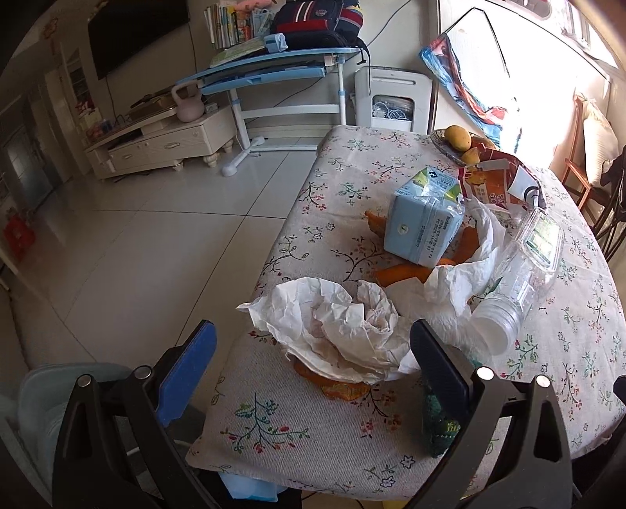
> What's the distance from my viewpoint to the surface at 373,314 (centimeters)? Format: JSON
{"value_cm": 14.8}
> How far into the scene is the surface at 160,309, counting from the camera (centimeters)? Format: JSON
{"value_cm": 70.2}
> Say how much deeper the surface at 295,133 sits than the surface at 288,455. Use centimeters. Format: JSON
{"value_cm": 127.2}
